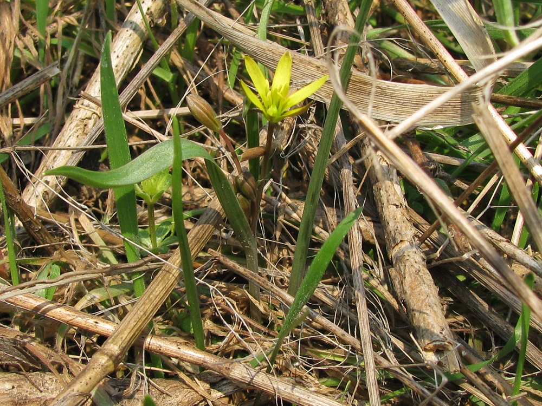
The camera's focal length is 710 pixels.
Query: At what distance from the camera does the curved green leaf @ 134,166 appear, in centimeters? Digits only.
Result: 19.2
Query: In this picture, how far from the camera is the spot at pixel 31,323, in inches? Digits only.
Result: 9.1
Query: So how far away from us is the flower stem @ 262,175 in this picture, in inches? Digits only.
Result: 8.5
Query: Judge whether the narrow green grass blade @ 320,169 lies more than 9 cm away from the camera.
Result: yes
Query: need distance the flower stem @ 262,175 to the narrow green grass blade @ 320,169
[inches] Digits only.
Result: 0.9
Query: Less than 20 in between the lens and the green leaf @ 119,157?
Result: yes
